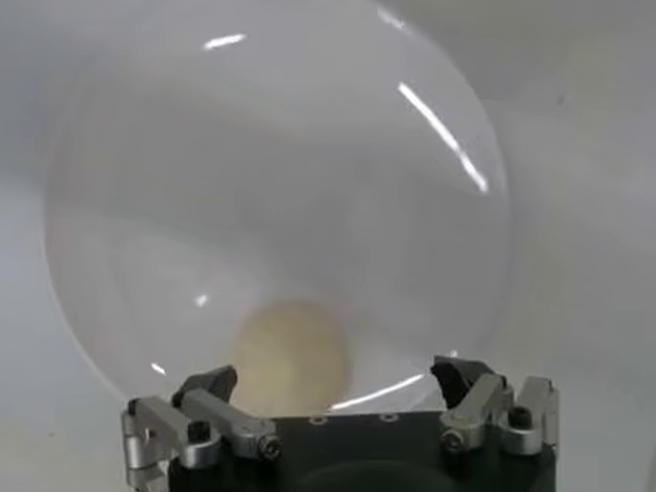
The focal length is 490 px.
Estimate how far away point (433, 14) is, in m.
0.366
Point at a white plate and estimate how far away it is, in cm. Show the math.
Pixel: (279, 166)
Edges: (50, 177), (506, 208)
Apparent size = sqrt((506 - 50)^2 + (208 - 177)^2) = 457 px
True size ≈ 32.7 cm
Depth = focal length * true size / apparent size = 490 * 32.7 / 457 = 35.1 cm
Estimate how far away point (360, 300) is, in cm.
35.8
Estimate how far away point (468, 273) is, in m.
0.368
